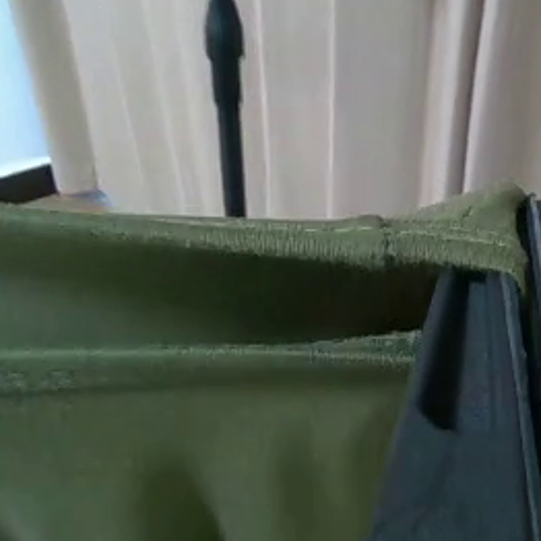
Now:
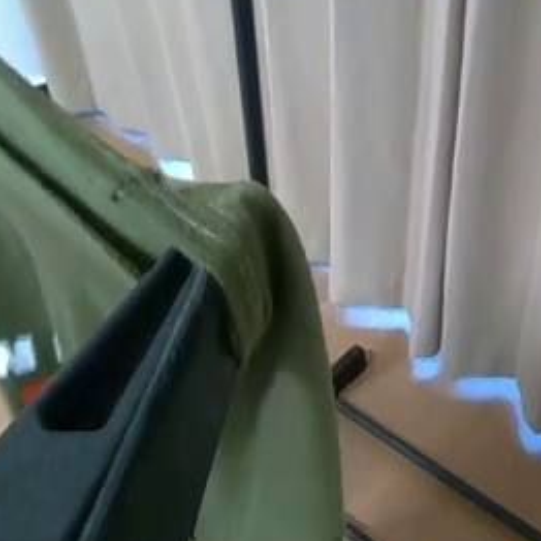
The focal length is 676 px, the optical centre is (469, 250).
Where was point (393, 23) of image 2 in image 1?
[394, 138]
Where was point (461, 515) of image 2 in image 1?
out of view
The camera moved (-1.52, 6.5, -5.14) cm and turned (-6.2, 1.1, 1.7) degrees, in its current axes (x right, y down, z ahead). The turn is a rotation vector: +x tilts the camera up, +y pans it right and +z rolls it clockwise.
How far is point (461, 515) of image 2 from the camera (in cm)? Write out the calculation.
Same point in image 1: out of view, so can't triangulate
Depth by eye ≈ 98.9 cm
